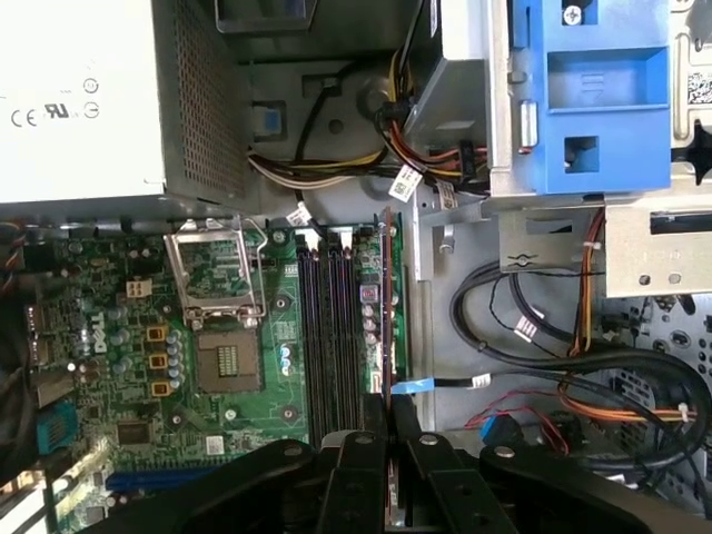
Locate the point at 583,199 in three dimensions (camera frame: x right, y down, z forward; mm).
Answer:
(78, -25, 150)

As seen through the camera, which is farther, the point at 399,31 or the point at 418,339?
the point at 418,339

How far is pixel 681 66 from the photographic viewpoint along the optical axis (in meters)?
0.141

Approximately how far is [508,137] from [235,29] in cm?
9.5

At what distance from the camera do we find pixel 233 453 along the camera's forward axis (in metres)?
0.298

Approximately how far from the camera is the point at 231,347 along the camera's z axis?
0.953 feet

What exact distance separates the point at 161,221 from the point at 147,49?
169mm

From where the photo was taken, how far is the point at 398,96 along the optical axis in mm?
248

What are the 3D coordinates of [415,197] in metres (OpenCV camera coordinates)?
(0.039, -0.049, 0.291)

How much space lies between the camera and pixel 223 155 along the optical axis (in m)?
0.213

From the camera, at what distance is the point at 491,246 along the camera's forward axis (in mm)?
303

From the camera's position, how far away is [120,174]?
141 mm

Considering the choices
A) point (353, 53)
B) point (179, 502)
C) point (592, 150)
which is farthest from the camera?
point (353, 53)

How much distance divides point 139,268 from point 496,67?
0.807 feet

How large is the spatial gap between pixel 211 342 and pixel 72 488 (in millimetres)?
143

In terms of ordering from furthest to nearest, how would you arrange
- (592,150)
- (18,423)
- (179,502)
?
(18,423)
(592,150)
(179,502)

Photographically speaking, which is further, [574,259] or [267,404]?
[267,404]

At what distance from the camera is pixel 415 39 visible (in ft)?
0.636

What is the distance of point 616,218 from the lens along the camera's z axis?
5.66 inches

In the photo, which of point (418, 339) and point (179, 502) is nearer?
point (179, 502)

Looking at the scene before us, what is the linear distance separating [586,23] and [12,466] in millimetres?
319

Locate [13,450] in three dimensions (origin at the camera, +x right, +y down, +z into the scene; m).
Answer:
(-0.179, 0.093, 0.228)

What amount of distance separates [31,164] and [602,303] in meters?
0.332
